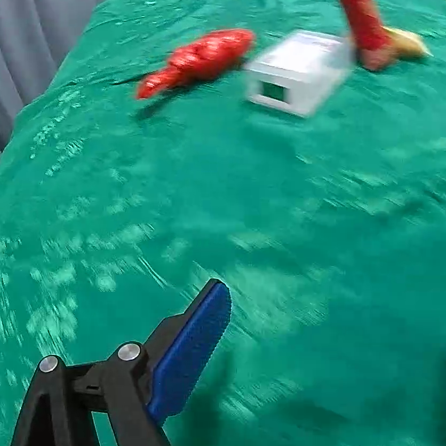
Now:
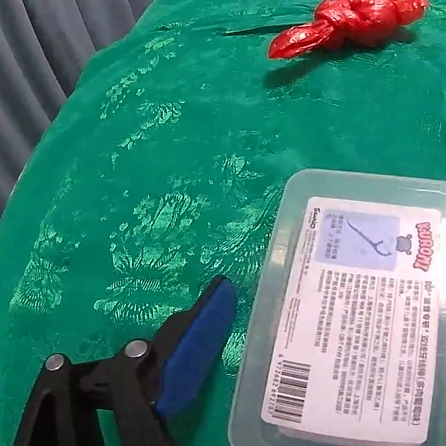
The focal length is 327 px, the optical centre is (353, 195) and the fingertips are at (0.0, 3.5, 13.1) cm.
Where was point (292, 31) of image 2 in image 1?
[151, 78]
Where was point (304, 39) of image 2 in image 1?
[159, 82]
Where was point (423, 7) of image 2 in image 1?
[251, 40]
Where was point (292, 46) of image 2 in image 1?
[150, 89]
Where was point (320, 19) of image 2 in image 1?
[171, 65]
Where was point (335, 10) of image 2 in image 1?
[181, 57]
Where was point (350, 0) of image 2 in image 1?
[193, 46]
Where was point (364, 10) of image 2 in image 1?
[203, 53]
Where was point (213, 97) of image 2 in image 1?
[102, 132]
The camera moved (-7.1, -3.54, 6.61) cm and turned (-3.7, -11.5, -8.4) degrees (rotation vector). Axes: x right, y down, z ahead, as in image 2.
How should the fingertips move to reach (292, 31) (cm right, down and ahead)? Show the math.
Match in image 1: (151, 78)
Lens distortion: too large to triangulate
Estimated depth: about 18.5 cm
Right of the camera: about -3.9 cm
Down from the camera: about -10.3 cm
From the fingertips = (right, down, depth) - fingertips = (-3.9, -10.3, 18.5) - (0.0, 3.5, 13.1) = (-3.9, -13.8, 5.4) cm
Is that point where the fingertips would close? no
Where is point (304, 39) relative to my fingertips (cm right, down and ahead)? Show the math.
Match in image 1: (159, 82)
Lens distortion: too large to triangulate
Estimated depth: about 18.5 cm
Right of the camera: about -3.0 cm
Down from the camera: about -9.7 cm
From the fingertips = (right, down, depth) - fingertips = (-3.0, -9.7, 18.5) - (0.0, 3.5, 13.1) = (-3.0, -13.2, 5.4) cm
Is that point where the fingertips would close? no
